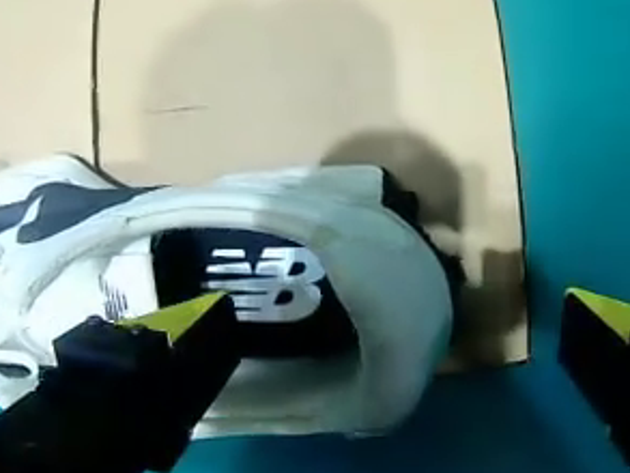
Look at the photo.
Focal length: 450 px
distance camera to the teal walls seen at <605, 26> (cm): 10.7
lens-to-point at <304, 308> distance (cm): 17.1
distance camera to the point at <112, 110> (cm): 21.1
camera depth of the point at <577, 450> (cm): 13.1
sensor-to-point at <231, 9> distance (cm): 19.9
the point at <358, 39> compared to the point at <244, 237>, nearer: point at <244, 237>
